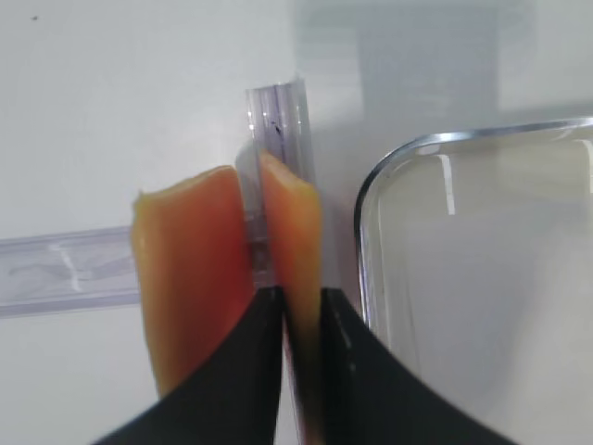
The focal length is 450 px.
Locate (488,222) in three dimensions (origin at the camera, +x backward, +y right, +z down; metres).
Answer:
(-0.185, 0.078, 0.008)

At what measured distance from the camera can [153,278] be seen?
9.5cm

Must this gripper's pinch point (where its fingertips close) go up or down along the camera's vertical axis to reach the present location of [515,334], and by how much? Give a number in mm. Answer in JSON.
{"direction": "down", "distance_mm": 29}

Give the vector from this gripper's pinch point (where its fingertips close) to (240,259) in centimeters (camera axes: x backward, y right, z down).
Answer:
(-5.0, -2.3, -0.6)

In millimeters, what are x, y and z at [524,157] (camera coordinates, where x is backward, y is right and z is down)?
(-178, 89, -18)

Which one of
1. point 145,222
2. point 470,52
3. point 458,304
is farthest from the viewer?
point 458,304

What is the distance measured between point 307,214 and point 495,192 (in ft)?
0.390

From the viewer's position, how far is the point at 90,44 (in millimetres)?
176

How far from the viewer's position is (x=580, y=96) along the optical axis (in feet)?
0.556

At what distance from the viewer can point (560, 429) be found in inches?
8.10

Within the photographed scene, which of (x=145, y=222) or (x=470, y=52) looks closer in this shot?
(x=145, y=222)

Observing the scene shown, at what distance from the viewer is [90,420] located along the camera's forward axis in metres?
0.219

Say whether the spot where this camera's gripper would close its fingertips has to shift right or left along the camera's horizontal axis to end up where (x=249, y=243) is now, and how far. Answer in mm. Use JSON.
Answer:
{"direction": "left", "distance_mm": 21}

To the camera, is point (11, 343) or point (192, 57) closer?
point (192, 57)

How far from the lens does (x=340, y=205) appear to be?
18.6cm

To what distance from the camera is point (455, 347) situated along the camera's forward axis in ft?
0.655

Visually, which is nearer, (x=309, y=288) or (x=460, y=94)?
(x=309, y=288)

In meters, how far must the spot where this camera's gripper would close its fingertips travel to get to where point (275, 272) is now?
0.059

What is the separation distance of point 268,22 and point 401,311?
0.130 metres

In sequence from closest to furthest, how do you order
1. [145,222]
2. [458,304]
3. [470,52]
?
[145,222] < [470,52] < [458,304]

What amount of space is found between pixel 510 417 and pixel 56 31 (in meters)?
0.251

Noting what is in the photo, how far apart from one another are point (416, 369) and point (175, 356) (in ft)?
0.450

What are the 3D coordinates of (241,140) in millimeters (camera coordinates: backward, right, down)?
(-181, -22, -25)

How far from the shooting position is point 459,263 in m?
0.190

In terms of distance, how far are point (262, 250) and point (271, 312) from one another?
8.7 centimetres

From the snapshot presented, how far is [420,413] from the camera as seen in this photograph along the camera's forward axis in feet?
0.215

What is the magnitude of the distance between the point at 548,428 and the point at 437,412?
0.598ft
